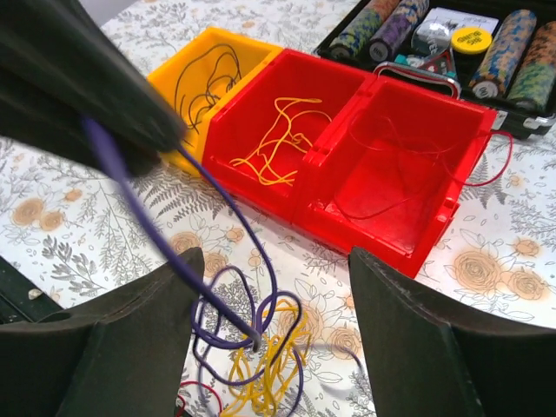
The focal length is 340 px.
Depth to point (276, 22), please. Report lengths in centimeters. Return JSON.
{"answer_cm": 58.6}
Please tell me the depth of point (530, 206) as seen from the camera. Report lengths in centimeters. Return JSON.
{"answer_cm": 34.5}
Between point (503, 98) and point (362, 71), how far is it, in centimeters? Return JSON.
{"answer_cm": 16.1}
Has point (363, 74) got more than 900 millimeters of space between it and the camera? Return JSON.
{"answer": false}
